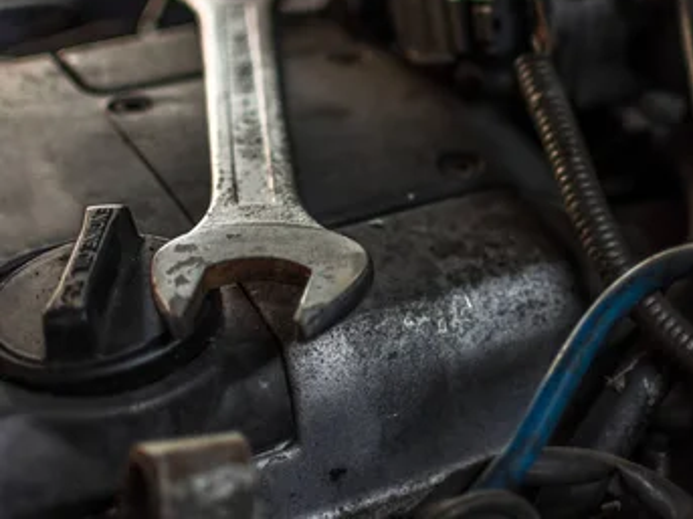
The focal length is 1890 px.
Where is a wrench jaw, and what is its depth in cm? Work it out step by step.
Pixel: (261, 261)
Edge pixels: (152, 269), (372, 271)
Apparent size = sqrt((372 - 152)**2 + (271 - 269)**2) = 220 px
Real size ~ 5.1 cm
Depth = focal length * real size / apparent size = 1890 * 5.1 / 220 = 43.8 cm
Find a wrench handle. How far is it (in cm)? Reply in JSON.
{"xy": [245, 108], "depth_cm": 51.5}
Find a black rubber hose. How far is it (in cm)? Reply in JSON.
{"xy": [621, 259], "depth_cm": 46.1}
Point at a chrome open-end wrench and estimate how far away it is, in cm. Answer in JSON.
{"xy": [249, 156], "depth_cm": 49.1}
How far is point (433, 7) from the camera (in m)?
0.526
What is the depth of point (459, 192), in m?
0.505
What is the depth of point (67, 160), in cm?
50.3
